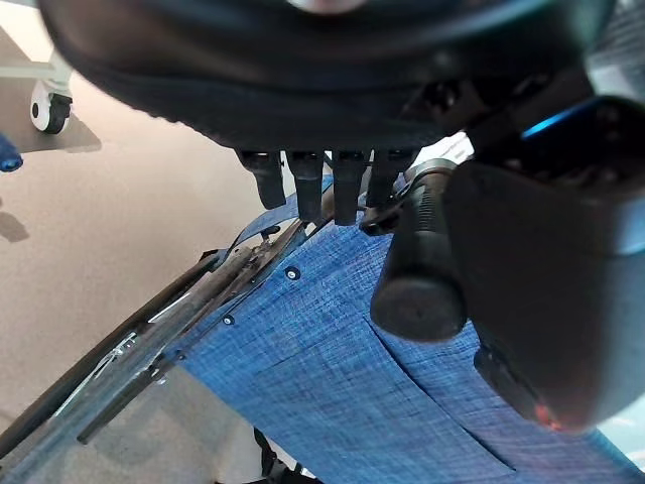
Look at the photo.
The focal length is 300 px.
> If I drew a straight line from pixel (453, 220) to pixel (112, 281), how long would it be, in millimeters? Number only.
832
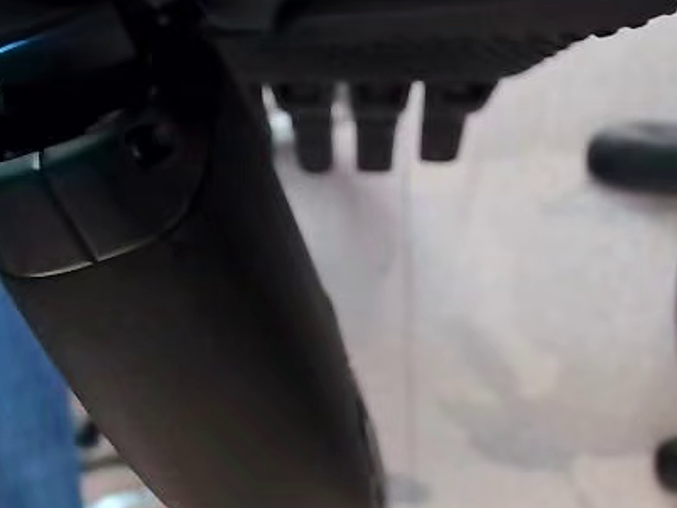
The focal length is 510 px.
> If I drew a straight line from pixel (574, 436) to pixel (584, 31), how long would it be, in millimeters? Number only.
648
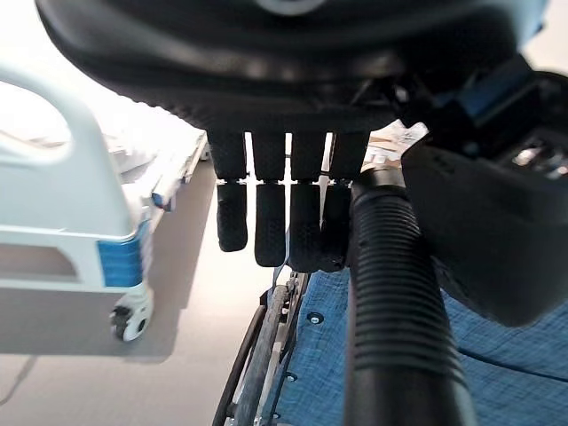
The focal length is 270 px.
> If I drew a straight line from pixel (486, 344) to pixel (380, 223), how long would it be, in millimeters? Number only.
182
